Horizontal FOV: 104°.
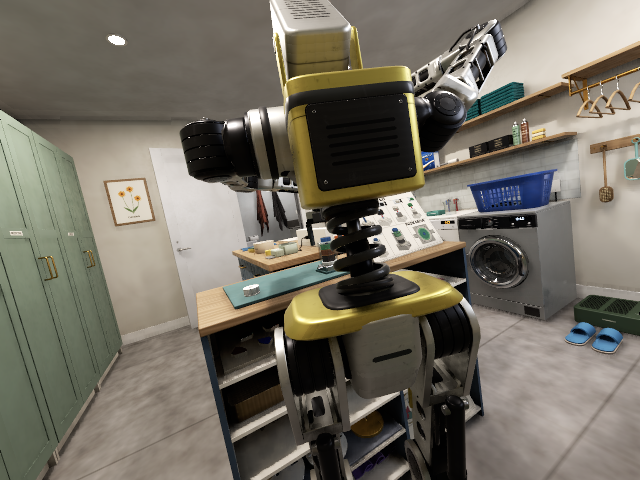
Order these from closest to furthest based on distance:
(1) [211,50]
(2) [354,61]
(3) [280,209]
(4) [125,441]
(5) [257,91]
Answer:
(2) [354,61]
(4) [125,441]
(1) [211,50]
(5) [257,91]
(3) [280,209]

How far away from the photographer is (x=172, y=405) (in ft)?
5.561

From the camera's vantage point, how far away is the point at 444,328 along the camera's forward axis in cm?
41.6

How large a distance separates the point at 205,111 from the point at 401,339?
344.1 centimetres

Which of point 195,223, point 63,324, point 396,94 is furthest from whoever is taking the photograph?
point 195,223

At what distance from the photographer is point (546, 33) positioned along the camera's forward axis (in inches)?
79.74

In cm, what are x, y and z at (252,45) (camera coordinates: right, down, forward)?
(-54.3, -156.6, 202.9)

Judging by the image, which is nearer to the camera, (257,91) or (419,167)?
(419,167)

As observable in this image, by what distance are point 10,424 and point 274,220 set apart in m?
4.525

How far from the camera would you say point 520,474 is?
951mm

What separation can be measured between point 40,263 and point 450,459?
90.89 inches

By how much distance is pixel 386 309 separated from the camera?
362mm

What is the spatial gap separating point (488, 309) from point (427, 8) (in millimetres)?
2524

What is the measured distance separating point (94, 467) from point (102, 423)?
404 mm

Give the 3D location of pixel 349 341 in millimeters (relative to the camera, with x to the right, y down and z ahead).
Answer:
(44, 151, 375)

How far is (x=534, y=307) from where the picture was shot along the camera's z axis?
1942 mm

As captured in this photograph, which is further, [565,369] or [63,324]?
[63,324]

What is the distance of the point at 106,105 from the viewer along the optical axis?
2510 millimetres

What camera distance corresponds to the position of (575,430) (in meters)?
1.076

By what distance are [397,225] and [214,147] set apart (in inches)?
35.04

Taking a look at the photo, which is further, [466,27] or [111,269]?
[111,269]

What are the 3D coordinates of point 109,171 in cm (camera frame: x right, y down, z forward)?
(-234.2, -76.2, 280.5)

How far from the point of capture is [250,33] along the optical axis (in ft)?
6.230
